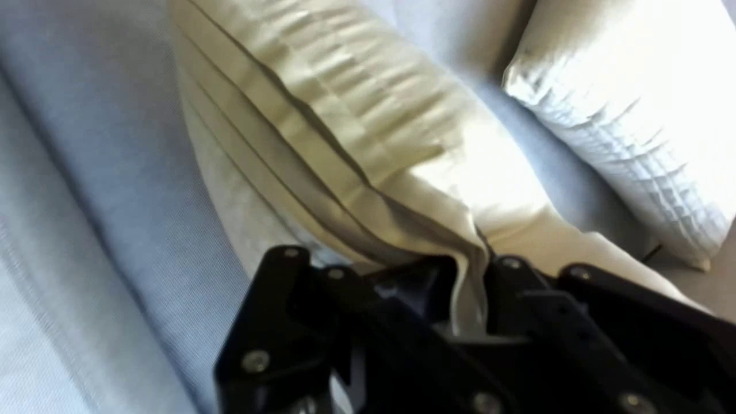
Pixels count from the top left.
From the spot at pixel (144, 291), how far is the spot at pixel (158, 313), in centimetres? Roughly 2.1 cm
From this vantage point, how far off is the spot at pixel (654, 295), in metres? Roughly 0.112 m
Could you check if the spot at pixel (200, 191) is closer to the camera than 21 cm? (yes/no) No
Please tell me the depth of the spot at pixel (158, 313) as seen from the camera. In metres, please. Roughly 0.339 m
